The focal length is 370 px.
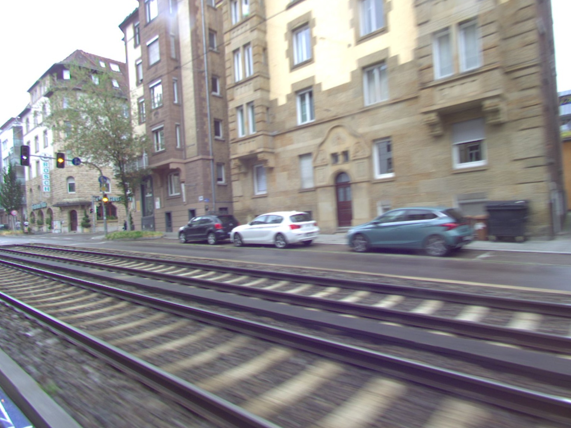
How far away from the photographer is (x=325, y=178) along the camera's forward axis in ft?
61.8

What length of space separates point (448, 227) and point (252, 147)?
13239 mm

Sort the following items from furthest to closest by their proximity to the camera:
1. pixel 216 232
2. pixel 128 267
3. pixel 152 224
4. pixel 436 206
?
pixel 152 224 → pixel 216 232 → pixel 436 206 → pixel 128 267

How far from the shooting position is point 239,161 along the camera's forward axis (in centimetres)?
2199

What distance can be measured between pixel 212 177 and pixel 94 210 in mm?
26922

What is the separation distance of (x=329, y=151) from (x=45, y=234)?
46.6m

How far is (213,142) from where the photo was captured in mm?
26945

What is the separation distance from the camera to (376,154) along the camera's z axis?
17.3 m

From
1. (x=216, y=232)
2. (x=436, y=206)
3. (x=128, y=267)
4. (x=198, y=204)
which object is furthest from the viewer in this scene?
(x=198, y=204)

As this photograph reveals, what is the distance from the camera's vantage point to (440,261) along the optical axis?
10.6 m

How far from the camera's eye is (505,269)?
30.6 feet

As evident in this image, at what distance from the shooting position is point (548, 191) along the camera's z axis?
1282 cm

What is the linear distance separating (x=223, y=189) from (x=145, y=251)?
25.9 feet

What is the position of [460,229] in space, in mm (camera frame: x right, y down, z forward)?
(5018, 448, 10651)

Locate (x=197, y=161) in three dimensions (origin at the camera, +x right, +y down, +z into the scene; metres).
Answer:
(-6.20, -3.64, 26.34)

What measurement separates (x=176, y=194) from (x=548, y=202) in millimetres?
24652

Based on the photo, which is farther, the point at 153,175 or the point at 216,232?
the point at 153,175

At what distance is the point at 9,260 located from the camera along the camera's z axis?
750 inches

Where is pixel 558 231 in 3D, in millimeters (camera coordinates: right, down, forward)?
(9725, 613, 13182)

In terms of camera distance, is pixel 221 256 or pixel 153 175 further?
pixel 153 175

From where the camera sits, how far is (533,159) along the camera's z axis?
42.2ft

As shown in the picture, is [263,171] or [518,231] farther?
[263,171]

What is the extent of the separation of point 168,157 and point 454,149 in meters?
19.7
